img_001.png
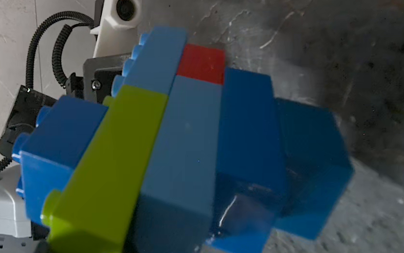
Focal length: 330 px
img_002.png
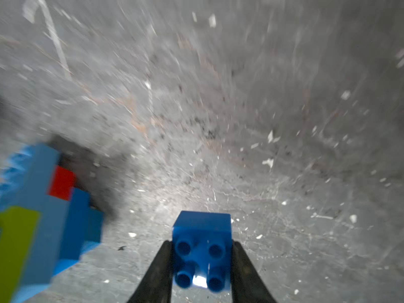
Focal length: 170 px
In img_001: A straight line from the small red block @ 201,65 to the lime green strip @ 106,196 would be 7.5 cm long.
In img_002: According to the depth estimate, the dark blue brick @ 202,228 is 8.6 cm from the camera.
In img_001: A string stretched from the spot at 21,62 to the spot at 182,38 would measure 52.0 cm.
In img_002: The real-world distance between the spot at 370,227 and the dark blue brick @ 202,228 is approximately 21.4 cm.
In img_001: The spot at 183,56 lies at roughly 14.5 cm from the camera.
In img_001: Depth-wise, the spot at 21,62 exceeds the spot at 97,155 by 45.9 cm.
